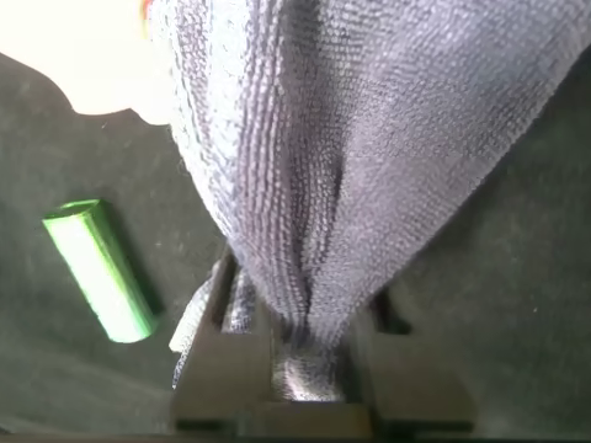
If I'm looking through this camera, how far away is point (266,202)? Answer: 93 mm
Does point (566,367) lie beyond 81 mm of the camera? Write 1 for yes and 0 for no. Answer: 1
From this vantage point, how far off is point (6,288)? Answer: 249 mm
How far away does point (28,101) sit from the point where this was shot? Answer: 175 mm
